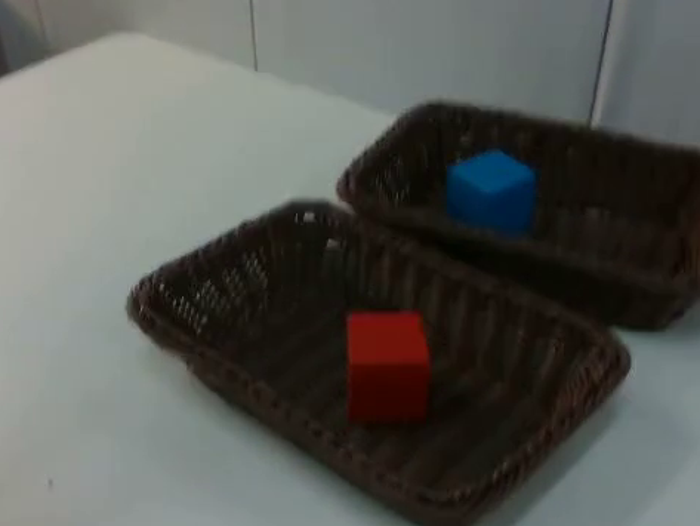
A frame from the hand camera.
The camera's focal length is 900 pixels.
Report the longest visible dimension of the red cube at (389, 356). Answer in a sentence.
Tip to tip, the red cube at (389, 356) measures about 7.0 centimetres.
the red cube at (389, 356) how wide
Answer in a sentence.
The real width of the red cube at (389, 356) is roughly 4.9 centimetres.
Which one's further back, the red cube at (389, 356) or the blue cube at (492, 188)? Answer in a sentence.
Checking the red cube at (389, 356) against the blue cube at (492, 188), the farther from the camera turns out to be the blue cube.
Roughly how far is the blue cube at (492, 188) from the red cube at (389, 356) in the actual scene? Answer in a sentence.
As the crow flies, the blue cube at (492, 188) to the red cube at (389, 356) is 20.8 centimetres.
